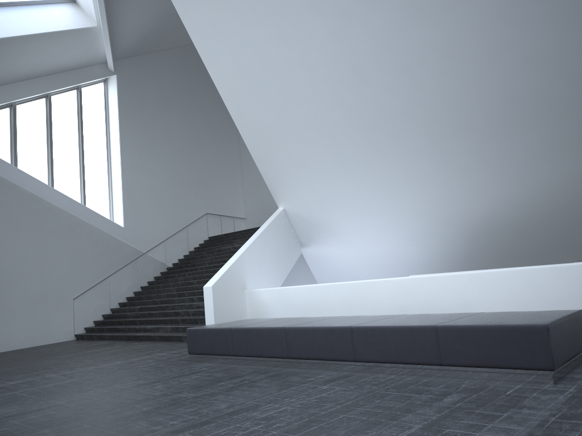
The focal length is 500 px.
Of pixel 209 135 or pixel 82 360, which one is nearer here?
pixel 82 360

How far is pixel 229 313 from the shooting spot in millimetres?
12210

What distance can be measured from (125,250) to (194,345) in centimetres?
1085

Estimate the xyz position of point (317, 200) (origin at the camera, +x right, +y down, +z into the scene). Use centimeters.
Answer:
(82, -55, 1556)

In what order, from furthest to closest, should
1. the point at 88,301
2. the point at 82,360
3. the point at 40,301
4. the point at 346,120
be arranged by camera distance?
the point at 88,301 > the point at 40,301 > the point at 346,120 > the point at 82,360

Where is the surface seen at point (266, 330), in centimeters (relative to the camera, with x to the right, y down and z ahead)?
(-35, 164, 731)

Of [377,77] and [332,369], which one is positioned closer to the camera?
[332,369]

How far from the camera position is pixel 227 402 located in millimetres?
5265

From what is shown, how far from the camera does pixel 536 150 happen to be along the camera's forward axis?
32.1 ft

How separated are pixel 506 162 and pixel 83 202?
13685 mm

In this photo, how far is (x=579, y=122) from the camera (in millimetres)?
8825

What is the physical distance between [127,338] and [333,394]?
9.99 metres

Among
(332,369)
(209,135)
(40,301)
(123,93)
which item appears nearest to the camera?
(332,369)

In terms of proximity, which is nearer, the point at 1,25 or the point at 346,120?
the point at 346,120

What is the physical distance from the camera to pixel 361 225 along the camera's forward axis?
50.5 ft

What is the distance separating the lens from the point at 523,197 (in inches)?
431

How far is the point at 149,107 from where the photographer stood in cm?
2059

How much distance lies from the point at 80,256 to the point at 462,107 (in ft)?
41.5

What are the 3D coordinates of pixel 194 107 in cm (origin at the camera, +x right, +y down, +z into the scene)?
(-448, -517, 2344)

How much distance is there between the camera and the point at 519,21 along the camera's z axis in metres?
7.98

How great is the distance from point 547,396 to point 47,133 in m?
16.6

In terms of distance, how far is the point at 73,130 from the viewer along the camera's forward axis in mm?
17688

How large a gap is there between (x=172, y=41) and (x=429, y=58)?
1535 cm
